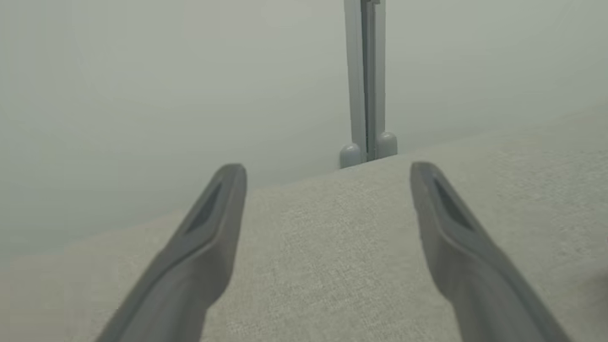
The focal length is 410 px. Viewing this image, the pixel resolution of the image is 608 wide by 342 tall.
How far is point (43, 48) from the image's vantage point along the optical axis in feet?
1.661

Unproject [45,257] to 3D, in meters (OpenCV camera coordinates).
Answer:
(-0.204, 0.068, 0.340)

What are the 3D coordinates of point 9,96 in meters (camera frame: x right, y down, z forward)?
(-0.360, -0.091, 0.516)

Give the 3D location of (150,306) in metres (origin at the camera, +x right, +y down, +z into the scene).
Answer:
(-0.025, 0.022, 0.070)

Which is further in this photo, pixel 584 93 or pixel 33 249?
pixel 584 93

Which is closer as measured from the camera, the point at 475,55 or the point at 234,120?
the point at 234,120

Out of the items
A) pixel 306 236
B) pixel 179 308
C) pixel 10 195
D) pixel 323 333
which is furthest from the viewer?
pixel 10 195

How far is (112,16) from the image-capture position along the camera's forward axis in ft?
1.692

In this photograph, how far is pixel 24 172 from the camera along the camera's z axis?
0.559 m

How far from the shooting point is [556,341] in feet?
0.199

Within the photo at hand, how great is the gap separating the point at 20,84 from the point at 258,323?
0.461 metres

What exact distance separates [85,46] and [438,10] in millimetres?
531

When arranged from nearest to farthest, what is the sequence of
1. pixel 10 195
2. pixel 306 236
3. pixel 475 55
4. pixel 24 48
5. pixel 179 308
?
pixel 179 308 → pixel 306 236 → pixel 24 48 → pixel 10 195 → pixel 475 55

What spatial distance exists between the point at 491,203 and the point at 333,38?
401 mm

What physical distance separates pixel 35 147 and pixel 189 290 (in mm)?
580

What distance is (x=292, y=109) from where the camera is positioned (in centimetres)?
65.4

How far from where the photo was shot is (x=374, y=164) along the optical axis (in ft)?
1.298

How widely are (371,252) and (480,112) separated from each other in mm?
609

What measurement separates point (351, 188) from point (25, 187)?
461mm

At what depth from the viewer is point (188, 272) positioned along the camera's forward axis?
76 mm

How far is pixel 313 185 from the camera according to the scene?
37.5 centimetres

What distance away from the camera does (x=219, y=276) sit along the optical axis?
8.6cm

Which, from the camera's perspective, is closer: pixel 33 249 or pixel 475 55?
pixel 33 249
